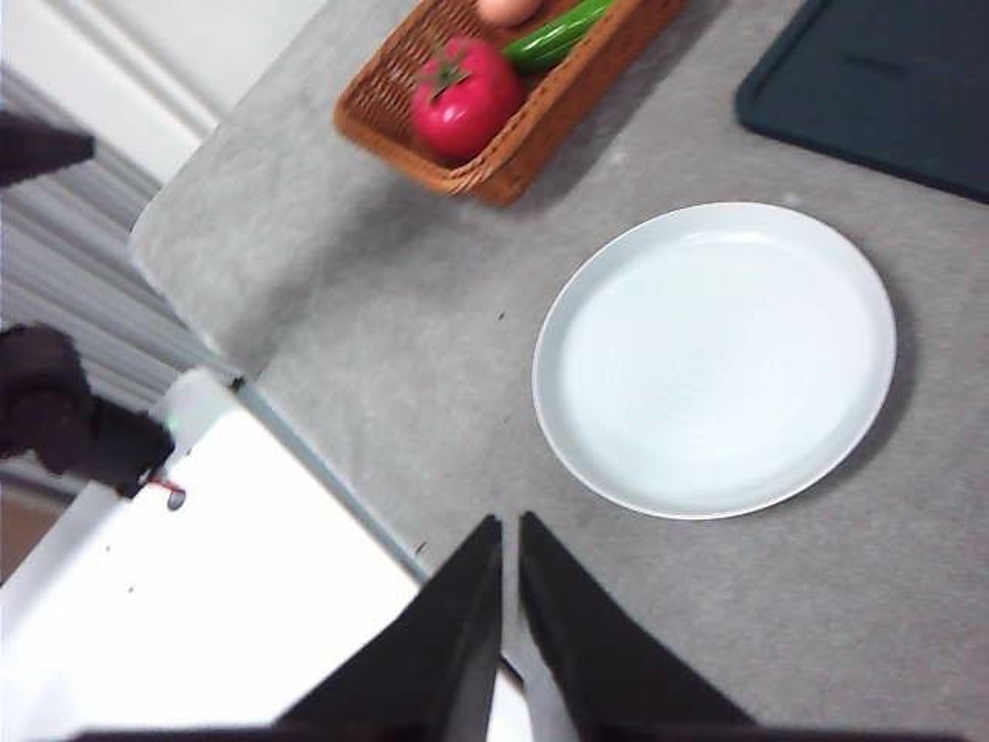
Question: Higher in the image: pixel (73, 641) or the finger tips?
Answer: The finger tips are higher in the image.

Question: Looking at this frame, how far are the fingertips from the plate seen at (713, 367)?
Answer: The plate sits 10.8 inches from the gripper's fingertips.

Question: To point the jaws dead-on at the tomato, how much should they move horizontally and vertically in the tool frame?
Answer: Before approaching the tomato, the arm must first move 1.0 inches left and 3.1 inches up.

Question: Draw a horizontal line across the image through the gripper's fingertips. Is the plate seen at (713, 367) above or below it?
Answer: In the image, the plate seen at (713, 367) is above the gripper's fingertips.

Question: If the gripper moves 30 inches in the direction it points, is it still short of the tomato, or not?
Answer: no

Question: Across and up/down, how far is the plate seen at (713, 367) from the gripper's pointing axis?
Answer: The in-plane displacement from the gripper axis to the plate seen at (713, 367) amounts to 4.3 inches right and 2.4 inches down.

